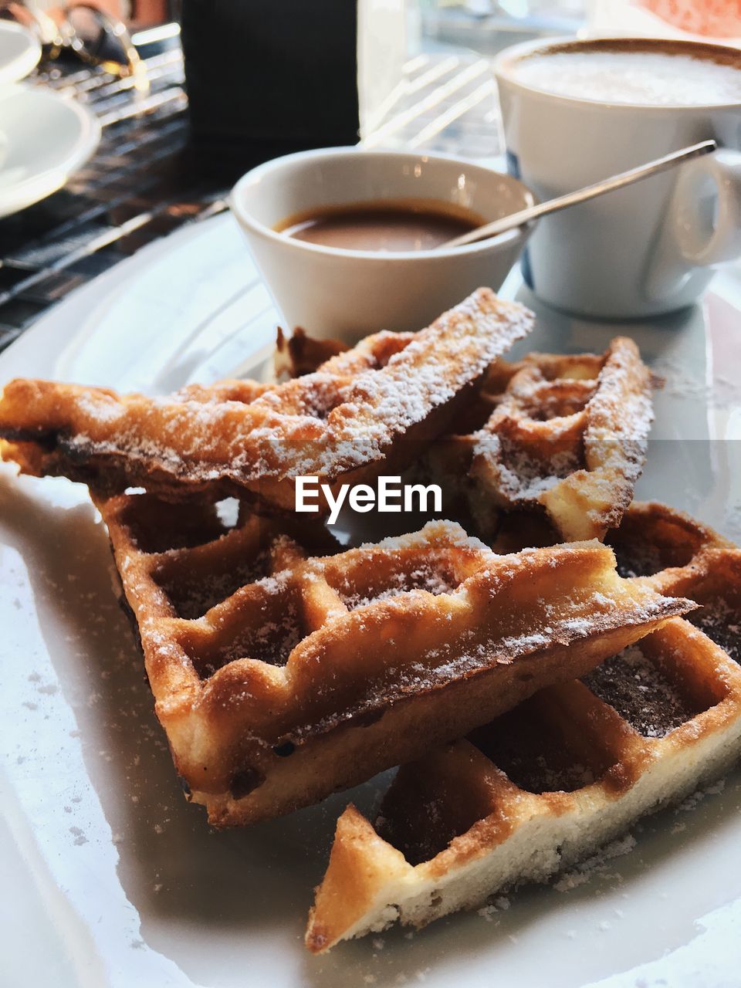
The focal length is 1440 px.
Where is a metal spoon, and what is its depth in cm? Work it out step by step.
Location: (581, 196)
Opposite edges: (438, 249), (715, 144)
Size in the image = sqrt((715 - 438)^2 + (249 - 144)^2) = 296 px
Actual size: about 7.9 cm
Distance from the camera = focal length * actual size / size in the image = 1440 * 7.9 / 296 = 38.4 cm
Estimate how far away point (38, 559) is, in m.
0.323
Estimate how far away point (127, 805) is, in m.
0.278
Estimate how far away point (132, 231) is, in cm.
48.0
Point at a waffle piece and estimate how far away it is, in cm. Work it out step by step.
Location: (349, 647)
Opposite edges: (147, 662), (690, 607)
Size in the image = sqrt((690 - 147)^2 + (662 - 607)^2) = 546 px
Actual size: about 10.3 cm
Distance from the camera = focal length * actual size / size in the image = 1440 * 10.3 / 546 = 27.2 cm
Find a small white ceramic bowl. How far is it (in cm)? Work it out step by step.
Location: (373, 275)
Opposite edges: (249, 239), (528, 233)
Size in the image = sqrt((528 - 249)^2 + (239 - 233)^2) = 279 px
Actual size: about 7.4 cm
Distance from the camera = focal length * actual size / size in the image = 1440 * 7.4 / 279 = 38.2 cm
